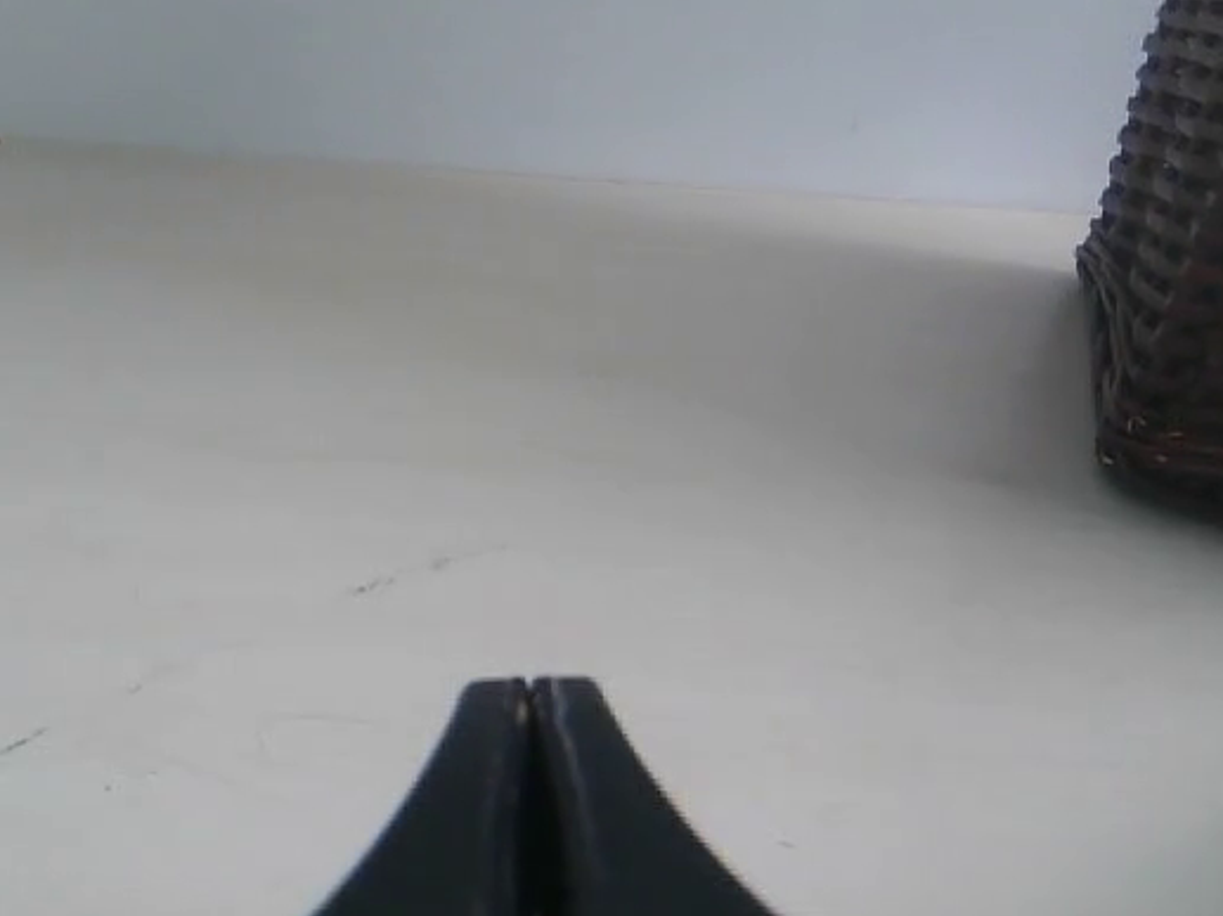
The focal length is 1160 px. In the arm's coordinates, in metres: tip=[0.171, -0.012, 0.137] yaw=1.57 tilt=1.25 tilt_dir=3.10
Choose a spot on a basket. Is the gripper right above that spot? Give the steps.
Basket: pixel (1179, 252)
Spot straight below the gripper: below the picture
Offset right in the picture ~ 0.251 m
Offset up in the picture ~ 0.304 m
Picture right, in the arm's axes = (cos(yaw), sin(yaw)) = (cos(1.57), sin(1.57)) = (0.001, 1.000)
Picture up, in the arm's axes = (-sin(yaw), cos(yaw)) = (-1.000, 0.001)
Move = offset right * picture right + offset up * picture up = 0.251 * (0.001, 1.000) + 0.304 * (-1.000, 0.001) = (-0.304, 0.251) m
Goal = tip + move = (0.171, -0.012) + (-0.304, 0.251) = (-0.133, 0.239) m
Length of the move = sqrt((-0.304)**2 + 0.251**2) = 0.394 m
Lined up (within 0.02 m)? 0.394 >= 0.02, so no
